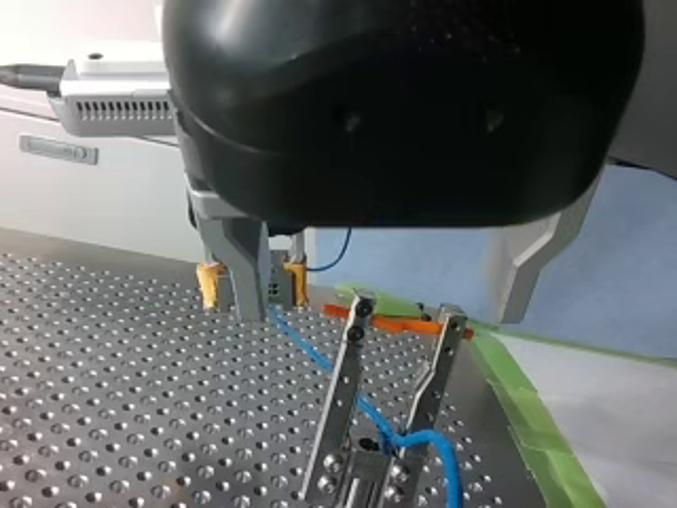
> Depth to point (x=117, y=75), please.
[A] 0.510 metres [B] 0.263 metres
[B]
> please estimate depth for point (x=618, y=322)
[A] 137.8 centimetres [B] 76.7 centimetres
[B]
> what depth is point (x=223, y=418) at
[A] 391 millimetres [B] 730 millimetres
[A]
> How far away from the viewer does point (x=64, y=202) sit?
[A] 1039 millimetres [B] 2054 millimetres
[A]
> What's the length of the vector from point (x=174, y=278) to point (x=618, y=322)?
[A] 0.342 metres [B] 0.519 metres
[B]
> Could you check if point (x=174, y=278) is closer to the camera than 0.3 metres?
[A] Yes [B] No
[B]
